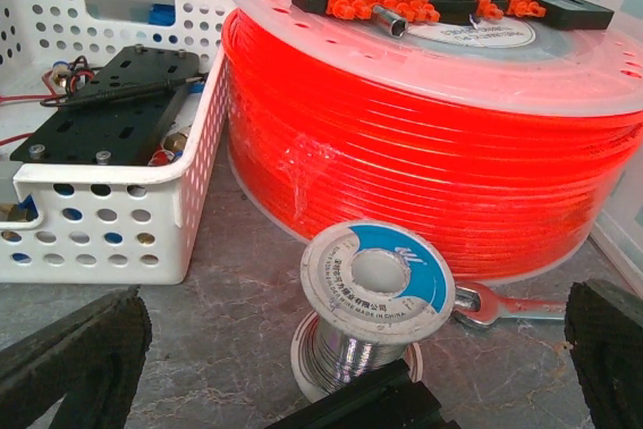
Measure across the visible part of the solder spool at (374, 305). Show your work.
Real size ≈ 6.3 cm
Endpoints: (367, 371), (384, 223)
Size in pixels = sqrt((384 - 367)^2 + (371 - 223)^2) = 149 px
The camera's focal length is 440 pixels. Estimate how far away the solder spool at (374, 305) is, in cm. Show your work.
Depth = focal length * real size / size in pixels = 440 * 6.3 / 149 = 18.6 cm
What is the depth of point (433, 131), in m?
0.208
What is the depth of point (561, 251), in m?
0.282
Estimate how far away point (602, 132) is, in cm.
22.4
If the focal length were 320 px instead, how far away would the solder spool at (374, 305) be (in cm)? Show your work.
Depth = focal length * real size / size in pixels = 320 * 6.3 / 149 = 13.5 cm
